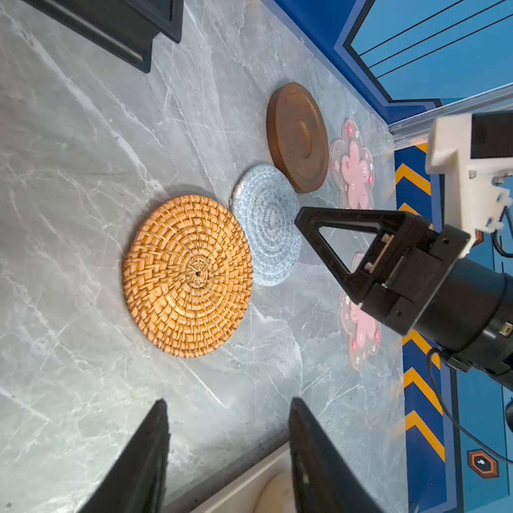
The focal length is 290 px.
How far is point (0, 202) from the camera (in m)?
0.135
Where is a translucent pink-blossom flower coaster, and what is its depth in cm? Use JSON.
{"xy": [358, 323], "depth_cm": 41.1}
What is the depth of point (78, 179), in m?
0.160
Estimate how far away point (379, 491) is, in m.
0.450
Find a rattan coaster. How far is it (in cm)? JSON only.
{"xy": [187, 264], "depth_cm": 20.2}
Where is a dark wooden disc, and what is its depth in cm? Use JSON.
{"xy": [295, 125], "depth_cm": 31.0}
